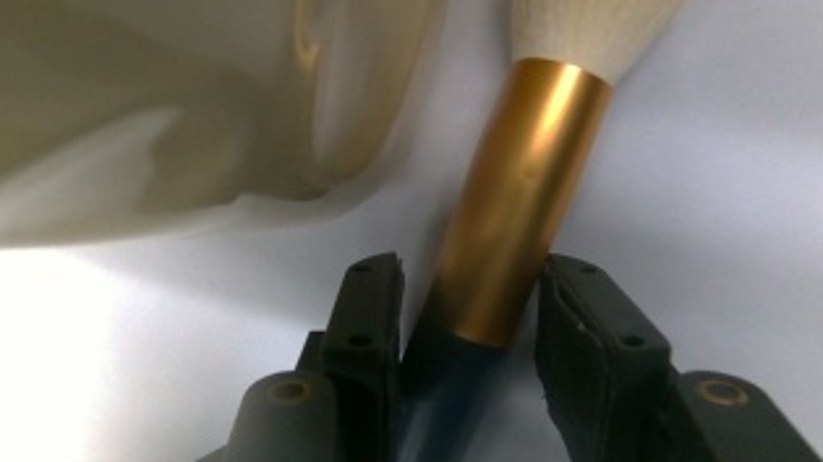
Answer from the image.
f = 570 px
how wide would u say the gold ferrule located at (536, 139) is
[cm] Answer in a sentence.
The width of the gold ferrule located at (536, 139) is 1.4 centimeters.
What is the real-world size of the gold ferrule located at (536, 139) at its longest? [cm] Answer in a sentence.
In real life, the gold ferrule located at (536, 139) is about 3.8 centimeters long.
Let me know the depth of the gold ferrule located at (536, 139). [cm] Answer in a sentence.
The gold ferrule located at (536, 139) has a depth from the camera of 7.4 centimeters.
